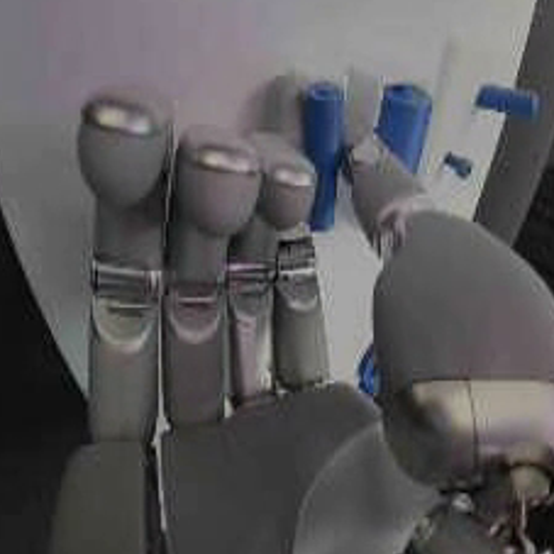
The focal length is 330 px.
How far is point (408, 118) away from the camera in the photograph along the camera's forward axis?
0.124 m

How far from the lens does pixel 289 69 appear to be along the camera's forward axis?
0.115 meters

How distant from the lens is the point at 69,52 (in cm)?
7.5

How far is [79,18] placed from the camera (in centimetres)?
7.2

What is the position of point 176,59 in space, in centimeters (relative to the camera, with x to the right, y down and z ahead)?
(-3.4, -5.4, 9.3)

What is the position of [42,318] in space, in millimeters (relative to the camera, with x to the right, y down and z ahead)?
(-94, 17, 115)

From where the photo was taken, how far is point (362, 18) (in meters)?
0.117

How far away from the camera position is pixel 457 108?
0.188 metres

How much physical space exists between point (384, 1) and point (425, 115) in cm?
4.7

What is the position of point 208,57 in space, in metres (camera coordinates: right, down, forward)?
(-0.024, -0.057, 0.098)

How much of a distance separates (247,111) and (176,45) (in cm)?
3.5

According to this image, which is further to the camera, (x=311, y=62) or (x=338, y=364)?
(x=338, y=364)

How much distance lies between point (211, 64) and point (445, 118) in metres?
0.161

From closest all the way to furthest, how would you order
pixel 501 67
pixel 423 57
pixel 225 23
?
pixel 225 23 < pixel 423 57 < pixel 501 67

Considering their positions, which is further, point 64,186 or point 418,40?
point 418,40

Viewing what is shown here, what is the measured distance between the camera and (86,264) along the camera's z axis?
0.372 feet

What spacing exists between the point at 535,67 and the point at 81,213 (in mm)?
417

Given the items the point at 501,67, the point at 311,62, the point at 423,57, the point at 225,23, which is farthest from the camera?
the point at 501,67

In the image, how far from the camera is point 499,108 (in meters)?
0.179

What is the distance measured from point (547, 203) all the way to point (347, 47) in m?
2.125

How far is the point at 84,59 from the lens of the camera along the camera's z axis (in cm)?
7.9

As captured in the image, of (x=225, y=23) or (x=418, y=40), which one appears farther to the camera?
(x=418, y=40)

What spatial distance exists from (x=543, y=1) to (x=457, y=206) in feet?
0.644
